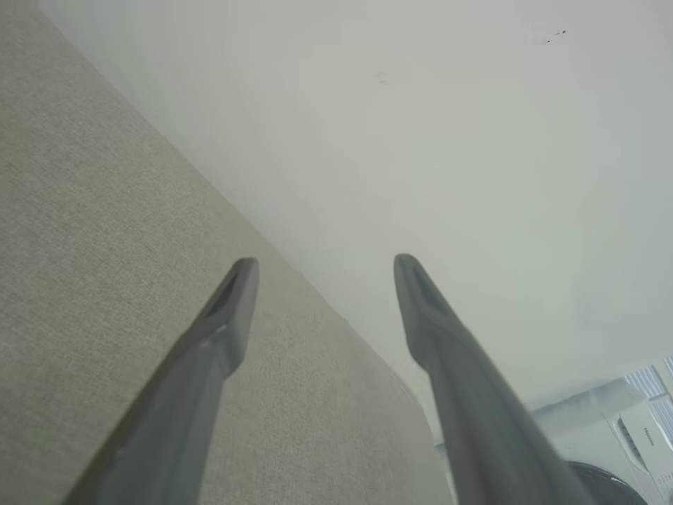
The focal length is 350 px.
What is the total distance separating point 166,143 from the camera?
367 mm

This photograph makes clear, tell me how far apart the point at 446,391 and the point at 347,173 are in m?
0.559

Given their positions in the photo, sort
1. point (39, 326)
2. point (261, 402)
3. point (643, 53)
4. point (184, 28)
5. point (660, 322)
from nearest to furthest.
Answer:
point (39, 326)
point (261, 402)
point (184, 28)
point (643, 53)
point (660, 322)

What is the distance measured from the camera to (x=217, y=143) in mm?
545

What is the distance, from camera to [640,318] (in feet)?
3.149

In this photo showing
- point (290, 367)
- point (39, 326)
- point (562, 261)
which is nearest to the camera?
point (39, 326)

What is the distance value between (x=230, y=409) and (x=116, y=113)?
0.284 m

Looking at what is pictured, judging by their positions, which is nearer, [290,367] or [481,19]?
[290,367]

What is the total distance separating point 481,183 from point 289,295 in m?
0.439

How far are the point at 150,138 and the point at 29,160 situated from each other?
0.150 meters

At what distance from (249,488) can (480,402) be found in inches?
9.23

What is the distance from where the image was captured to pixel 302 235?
0.665m

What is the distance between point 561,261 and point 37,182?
0.924m

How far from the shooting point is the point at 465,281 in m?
0.793

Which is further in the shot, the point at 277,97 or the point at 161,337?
the point at 277,97

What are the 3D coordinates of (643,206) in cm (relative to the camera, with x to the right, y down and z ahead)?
(68.0, -10.1, 72.5)

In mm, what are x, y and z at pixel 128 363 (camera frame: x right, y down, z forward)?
(-123, 66, 203)

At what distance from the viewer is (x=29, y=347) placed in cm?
16.2

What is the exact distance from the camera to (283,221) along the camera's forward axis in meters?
0.641

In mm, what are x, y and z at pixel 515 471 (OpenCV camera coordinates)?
(27, 33, 51)

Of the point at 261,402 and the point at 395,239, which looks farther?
the point at 395,239

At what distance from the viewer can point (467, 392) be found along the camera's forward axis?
6.4 centimetres

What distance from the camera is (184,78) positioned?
485 millimetres
